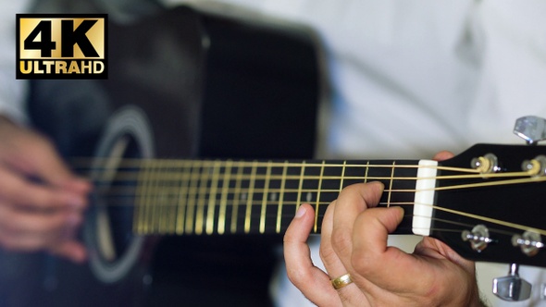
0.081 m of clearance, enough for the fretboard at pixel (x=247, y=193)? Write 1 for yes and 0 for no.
1

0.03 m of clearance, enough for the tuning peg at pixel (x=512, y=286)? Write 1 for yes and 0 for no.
1

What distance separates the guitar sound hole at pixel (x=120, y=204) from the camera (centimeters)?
about 93.2 cm

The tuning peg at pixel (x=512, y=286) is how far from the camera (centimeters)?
about 60.8 cm

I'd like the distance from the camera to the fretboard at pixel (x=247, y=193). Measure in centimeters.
about 79.3 cm

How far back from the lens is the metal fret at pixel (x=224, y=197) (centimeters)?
about 81.6 cm

